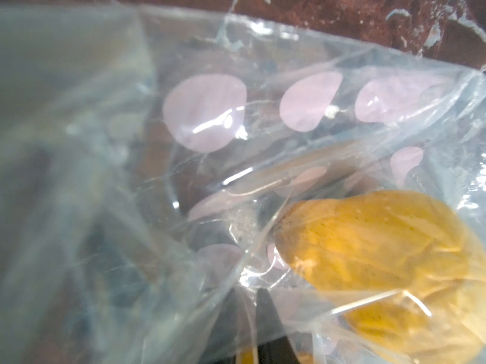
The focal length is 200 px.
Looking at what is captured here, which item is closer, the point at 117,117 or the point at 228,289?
the point at 117,117

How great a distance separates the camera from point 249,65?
8.1 cm

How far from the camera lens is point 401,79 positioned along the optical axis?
0.112 metres

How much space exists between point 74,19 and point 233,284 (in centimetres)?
11.0

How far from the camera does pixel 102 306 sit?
0.084 m

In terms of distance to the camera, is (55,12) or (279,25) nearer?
(55,12)

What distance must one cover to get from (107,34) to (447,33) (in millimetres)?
175

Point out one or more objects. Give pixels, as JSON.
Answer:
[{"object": "pear", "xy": [391, 267]}]

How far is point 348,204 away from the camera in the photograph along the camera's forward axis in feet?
0.334

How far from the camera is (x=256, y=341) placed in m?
0.065

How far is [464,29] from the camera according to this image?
0.121m

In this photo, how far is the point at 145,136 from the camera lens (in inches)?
2.92

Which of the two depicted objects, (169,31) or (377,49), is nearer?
(169,31)

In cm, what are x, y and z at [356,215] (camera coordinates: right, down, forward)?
(5.5, 1.5, 9.8)

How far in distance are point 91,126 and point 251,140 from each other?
5.7 centimetres

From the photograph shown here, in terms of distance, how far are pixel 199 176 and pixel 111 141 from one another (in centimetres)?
3.3

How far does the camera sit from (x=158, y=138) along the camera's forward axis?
0.076m

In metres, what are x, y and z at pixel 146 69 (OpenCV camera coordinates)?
(-0.032, -0.036, 0.069)
